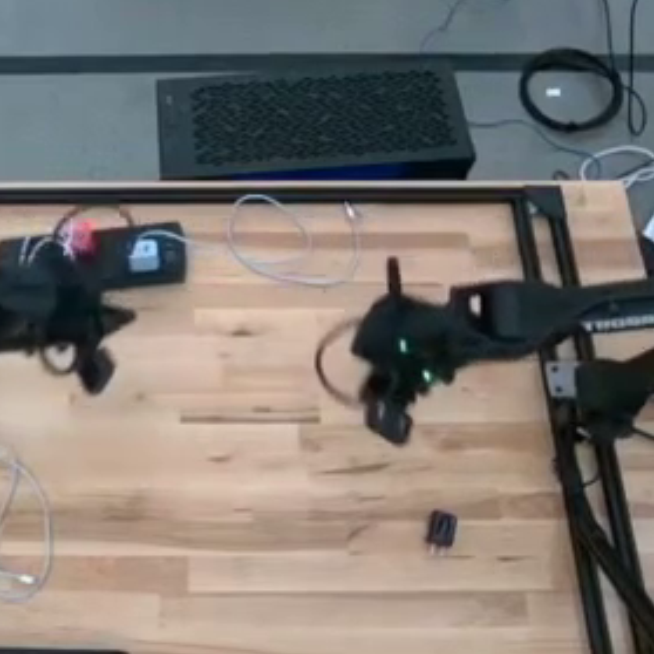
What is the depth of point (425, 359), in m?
0.823
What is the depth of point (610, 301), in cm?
70.1
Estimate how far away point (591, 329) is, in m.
0.722
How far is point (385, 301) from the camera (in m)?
0.784
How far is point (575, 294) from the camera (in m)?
0.718
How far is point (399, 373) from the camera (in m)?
0.857
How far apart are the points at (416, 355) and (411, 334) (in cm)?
7.8
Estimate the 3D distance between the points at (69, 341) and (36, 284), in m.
0.125
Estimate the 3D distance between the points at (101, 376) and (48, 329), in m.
0.081
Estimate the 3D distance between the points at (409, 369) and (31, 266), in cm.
42.9
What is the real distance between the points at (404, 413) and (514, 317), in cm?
17.8
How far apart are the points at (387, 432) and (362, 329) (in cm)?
11.8
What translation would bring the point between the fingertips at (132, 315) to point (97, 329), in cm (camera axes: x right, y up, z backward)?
-3.1, -1.5, 7.4
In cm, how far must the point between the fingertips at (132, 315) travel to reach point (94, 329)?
8.4
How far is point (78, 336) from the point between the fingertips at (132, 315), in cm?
9.4
